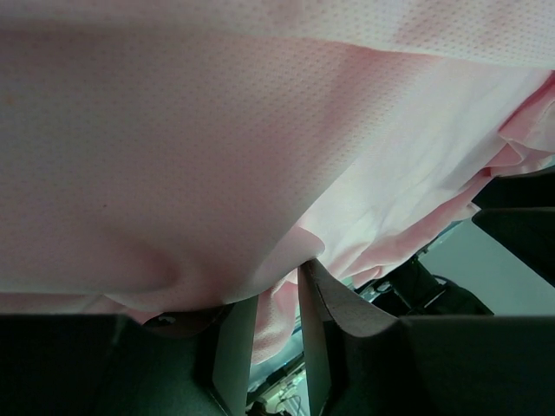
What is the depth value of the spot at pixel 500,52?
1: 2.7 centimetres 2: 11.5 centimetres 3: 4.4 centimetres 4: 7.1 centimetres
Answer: 2
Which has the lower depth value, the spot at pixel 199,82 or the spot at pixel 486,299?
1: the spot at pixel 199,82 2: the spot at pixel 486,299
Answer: 1
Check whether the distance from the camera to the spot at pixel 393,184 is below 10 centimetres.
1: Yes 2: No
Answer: 2
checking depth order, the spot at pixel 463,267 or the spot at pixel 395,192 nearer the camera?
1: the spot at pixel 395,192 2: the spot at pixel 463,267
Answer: 1
